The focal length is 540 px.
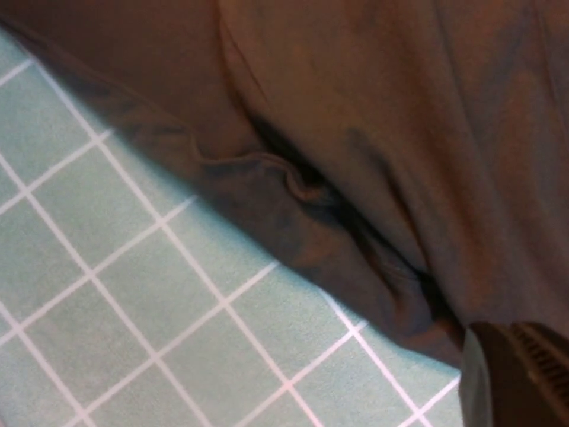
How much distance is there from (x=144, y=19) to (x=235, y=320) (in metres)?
0.148

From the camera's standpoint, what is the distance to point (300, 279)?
257mm

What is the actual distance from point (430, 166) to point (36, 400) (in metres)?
0.210

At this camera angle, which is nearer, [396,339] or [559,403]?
[559,403]

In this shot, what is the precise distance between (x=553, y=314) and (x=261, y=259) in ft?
0.469

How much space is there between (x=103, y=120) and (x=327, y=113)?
107 millimetres

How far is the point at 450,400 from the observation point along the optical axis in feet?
0.825

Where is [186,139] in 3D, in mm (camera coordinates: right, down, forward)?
(-45, -34, 254)

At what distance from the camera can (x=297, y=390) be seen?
9.91 inches

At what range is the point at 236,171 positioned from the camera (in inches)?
9.97

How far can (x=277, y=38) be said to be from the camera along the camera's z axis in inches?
10.09

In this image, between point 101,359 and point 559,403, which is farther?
point 101,359

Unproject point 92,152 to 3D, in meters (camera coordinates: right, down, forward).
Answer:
(-0.090, -0.029, 0.261)

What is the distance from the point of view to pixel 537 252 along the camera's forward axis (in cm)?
25.4

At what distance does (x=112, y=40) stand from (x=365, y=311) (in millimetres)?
174

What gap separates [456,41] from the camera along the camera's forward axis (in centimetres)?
26.1

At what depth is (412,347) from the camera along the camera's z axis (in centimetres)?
25.0

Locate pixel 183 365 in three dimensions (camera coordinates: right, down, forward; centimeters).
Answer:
(-4.7, 7.1, 25.2)

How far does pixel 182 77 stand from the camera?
0.841 ft

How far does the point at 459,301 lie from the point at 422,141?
0.076m
